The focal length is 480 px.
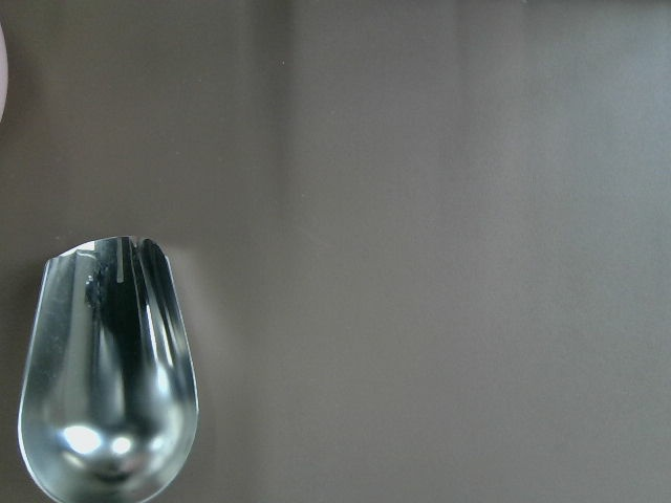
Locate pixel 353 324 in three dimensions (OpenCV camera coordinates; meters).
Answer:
(0.010, 0.046, 0.297)

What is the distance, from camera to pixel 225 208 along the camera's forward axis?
0.291 metres

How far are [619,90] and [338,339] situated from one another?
0.225 meters

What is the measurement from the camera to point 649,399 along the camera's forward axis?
0.991 feet

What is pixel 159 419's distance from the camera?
272mm

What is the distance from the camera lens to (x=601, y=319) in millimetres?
298

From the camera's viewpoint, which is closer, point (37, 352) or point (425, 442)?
point (37, 352)

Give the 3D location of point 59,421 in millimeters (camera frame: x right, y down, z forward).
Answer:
(-152, 94, 265)

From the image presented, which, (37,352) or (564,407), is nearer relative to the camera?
(37,352)

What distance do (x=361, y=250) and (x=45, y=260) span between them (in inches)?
7.49

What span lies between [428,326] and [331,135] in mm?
130

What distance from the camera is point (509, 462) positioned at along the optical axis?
304 mm

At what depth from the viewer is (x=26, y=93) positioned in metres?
0.285

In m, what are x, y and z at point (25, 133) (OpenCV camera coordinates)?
(-0.184, -0.069, 0.286)

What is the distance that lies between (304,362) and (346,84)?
0.556 feet

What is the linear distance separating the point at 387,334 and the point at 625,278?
0.150 metres

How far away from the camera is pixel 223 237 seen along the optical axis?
0.958ft

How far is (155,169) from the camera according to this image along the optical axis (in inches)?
11.37

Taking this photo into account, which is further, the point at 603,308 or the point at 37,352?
the point at 603,308

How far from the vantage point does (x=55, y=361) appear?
0.269 m

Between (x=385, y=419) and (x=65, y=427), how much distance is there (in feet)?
0.600
